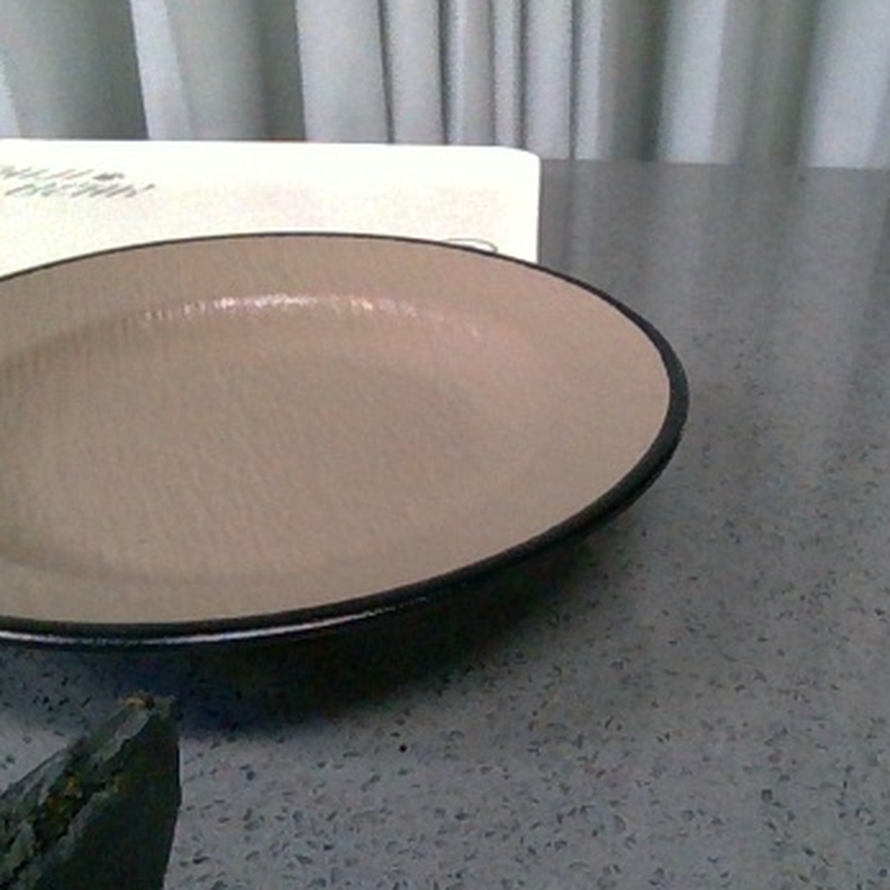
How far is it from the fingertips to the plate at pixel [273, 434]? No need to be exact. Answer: about 22 centimeters
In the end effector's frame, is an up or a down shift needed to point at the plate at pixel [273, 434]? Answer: down
